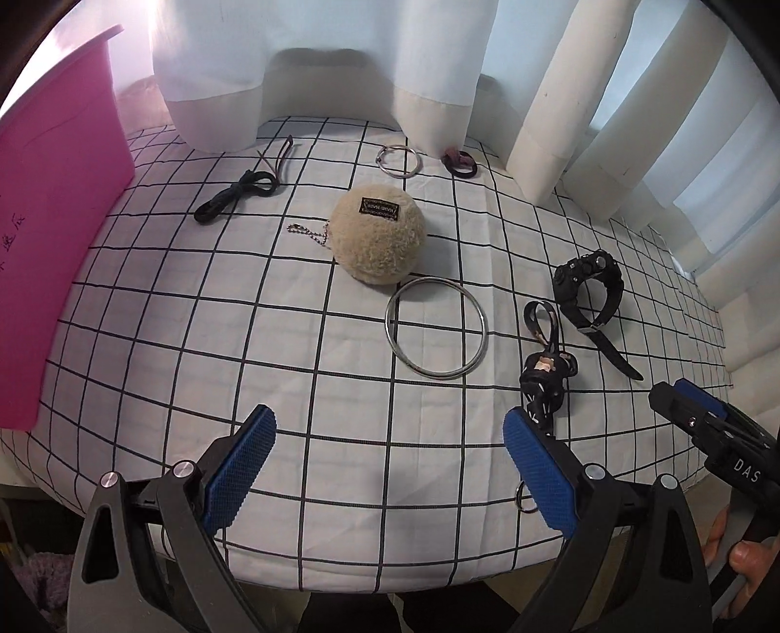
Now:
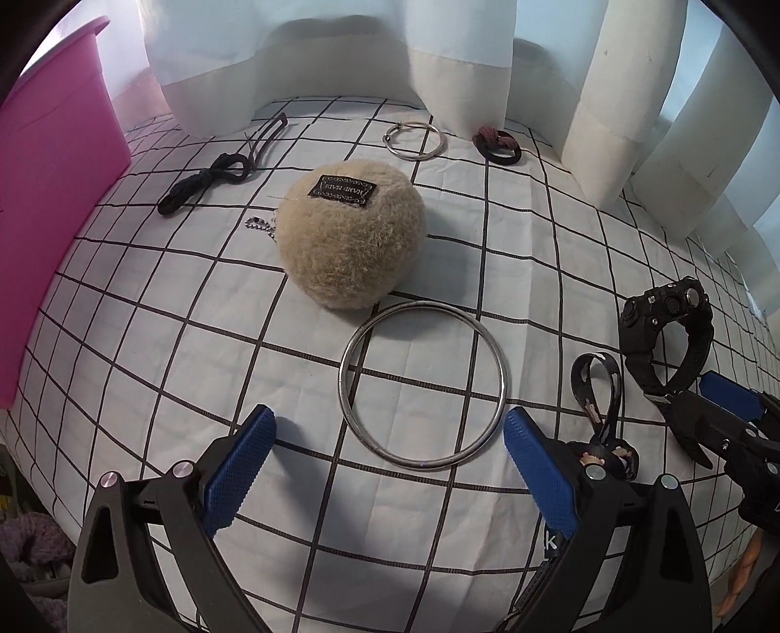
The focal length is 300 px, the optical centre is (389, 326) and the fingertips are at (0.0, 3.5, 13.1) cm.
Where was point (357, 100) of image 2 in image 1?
[343, 122]
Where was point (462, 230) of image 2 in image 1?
[443, 229]
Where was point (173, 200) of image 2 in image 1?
[209, 210]
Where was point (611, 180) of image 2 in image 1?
[544, 185]
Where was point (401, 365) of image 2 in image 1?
[421, 317]
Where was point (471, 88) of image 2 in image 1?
[442, 121]
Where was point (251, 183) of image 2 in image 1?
[279, 196]
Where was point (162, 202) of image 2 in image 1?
[196, 211]
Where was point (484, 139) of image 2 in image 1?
[449, 158]
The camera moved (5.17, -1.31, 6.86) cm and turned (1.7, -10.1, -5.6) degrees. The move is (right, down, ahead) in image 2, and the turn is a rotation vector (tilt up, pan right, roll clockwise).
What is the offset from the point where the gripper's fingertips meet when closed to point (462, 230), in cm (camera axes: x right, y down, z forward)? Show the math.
Same point in image 1: (443, 229)
Lens distortion: small
Without the rotation = (443, 229) rotated by (-1.7, 10.1, 5.6) degrees = (509, 243)
Shift in x = 509 - 462 = 47 px
Pixels from centre = 509 - 389 = 120 px
Depth = (focal length * move right - pixels from centre * move ahead) / shift = (300 * 5.17 - 120 * 6.86) / 47 = (1551 - 823.2) / 47 = 727.8 / 47 = 15.5 cm
Right of the camera ≈ 4.0 cm
Down from the camera ≈ -5.3 cm
Offset = (right, down, depth) - fingertips = (4.0, -5.3, 15.5) - (0.0, 3.5, 13.1) = (4.0, -8.8, 2.4) cm
Would closing now pinch that exact spot? no
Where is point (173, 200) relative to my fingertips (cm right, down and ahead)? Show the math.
Same point in image 1: (209, 210)
Lens distortion: too large to triangulate
Estimated depth ≈ 15.4 cm
Right of the camera ≈ -15.0 cm
Down from the camera ≈ -8.7 cm
Offset = (right, down, depth) - fingertips = (-15.0, -8.7, 15.4) - (0.0, 3.5, 13.1) = (-15.0, -12.2, 2.3) cm
Would closing now pinch that exact spot? no
